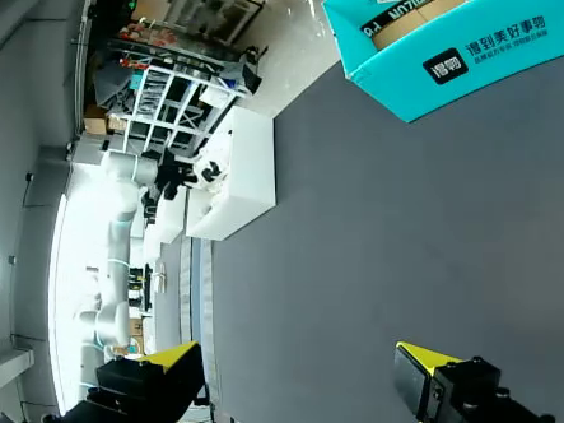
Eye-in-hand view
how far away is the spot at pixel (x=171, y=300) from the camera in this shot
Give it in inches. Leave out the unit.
66.7
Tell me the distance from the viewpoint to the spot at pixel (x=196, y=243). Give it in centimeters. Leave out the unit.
133.5
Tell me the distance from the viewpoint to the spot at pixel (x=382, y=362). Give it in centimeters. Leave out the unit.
36.2
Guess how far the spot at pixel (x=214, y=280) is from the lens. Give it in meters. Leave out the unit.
1.006
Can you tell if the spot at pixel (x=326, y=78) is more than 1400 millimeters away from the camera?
no
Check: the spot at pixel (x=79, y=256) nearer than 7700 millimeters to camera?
yes
